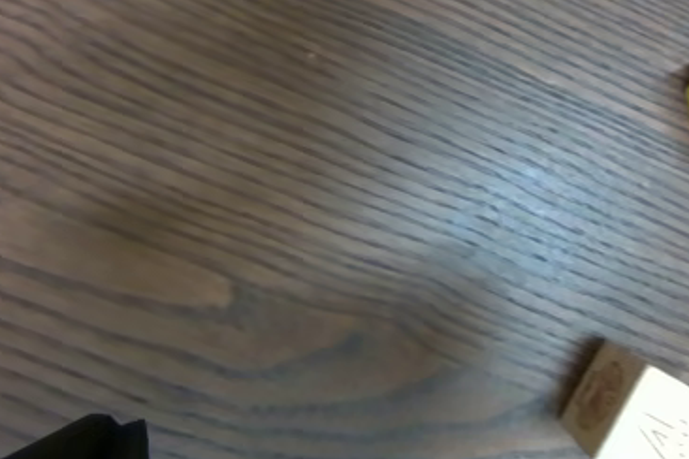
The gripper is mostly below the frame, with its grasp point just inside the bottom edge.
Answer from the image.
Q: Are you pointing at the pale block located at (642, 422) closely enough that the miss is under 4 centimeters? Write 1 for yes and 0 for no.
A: 0
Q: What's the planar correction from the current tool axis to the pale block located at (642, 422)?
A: 5.8 centimeters right, then 4.3 centimeters down
